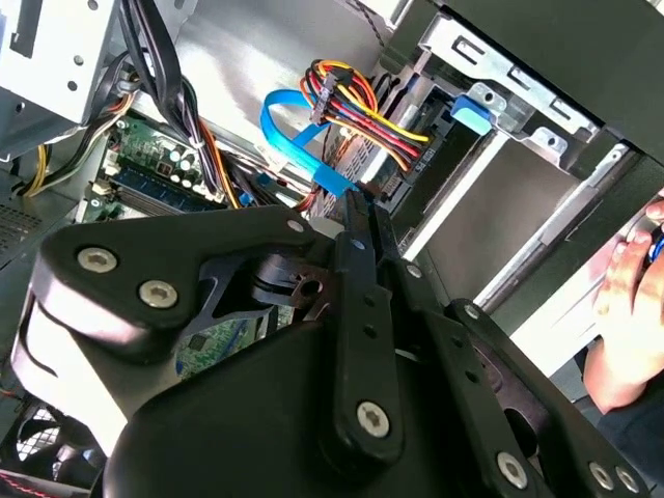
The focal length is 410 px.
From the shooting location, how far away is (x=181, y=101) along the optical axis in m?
0.235

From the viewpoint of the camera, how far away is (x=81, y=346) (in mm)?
69

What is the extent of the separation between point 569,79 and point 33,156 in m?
0.364

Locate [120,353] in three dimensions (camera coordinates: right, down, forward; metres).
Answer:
(-0.036, 0.018, 0.070)

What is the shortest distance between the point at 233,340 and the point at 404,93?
0.280 m

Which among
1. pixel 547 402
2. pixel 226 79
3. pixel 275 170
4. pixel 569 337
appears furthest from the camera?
pixel 569 337

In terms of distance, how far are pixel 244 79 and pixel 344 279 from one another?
0.253m

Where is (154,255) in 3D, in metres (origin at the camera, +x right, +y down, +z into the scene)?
(-0.035, 0.002, 0.082)

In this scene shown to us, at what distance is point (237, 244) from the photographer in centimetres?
9.8

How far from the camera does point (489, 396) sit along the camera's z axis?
0.270 ft

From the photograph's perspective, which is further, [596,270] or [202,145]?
[596,270]

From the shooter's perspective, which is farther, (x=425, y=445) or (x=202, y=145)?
(x=202, y=145)

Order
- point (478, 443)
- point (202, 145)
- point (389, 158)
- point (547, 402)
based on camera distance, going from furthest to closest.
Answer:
point (202, 145) > point (389, 158) > point (547, 402) > point (478, 443)

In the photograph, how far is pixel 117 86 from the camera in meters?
0.257

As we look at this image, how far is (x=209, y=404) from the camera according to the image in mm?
65

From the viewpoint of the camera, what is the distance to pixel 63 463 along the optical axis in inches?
12.11

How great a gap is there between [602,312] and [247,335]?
1.128 ft

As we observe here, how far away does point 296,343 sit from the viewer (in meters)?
0.086

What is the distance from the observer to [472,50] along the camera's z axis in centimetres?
14.5

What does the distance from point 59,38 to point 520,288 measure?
214 mm

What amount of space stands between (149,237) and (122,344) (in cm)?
2.5

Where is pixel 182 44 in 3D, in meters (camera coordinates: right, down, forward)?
(-0.107, -0.145, 0.292)

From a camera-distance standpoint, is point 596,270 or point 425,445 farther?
point 596,270
